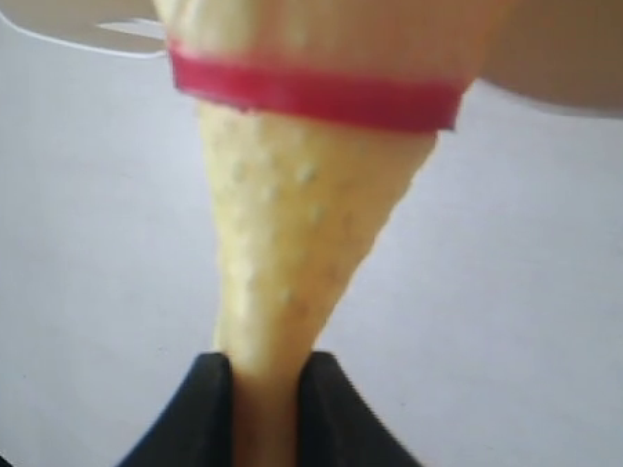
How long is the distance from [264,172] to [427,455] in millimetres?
312

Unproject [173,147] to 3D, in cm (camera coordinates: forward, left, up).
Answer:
(45.4, 9.3, 5.8)

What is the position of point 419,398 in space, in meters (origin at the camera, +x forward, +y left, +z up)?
(0.364, -0.056, -0.086)

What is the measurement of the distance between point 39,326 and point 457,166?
494mm

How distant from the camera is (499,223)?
0.31 m

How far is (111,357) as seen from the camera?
1.896 ft

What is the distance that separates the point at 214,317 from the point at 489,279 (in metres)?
0.21

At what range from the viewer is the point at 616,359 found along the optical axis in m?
0.29

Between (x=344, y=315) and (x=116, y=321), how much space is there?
250 millimetres

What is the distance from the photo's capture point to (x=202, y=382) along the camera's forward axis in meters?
0.10

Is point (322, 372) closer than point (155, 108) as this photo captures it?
Yes

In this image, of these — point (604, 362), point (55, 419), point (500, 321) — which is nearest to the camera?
point (604, 362)

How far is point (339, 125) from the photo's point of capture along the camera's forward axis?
0.281 feet

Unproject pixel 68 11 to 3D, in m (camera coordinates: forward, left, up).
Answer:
(0.281, 0.103, 0.094)

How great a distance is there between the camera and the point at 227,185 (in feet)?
0.31

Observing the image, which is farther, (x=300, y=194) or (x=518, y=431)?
(x=518, y=431)

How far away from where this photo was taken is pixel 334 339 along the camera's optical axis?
39.4 centimetres

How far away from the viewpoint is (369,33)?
0.08m

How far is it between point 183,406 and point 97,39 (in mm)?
192

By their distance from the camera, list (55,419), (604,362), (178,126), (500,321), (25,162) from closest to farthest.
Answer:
(604,362) < (500,321) < (178,126) < (25,162) < (55,419)

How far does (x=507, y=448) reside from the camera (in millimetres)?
335

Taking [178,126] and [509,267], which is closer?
[509,267]
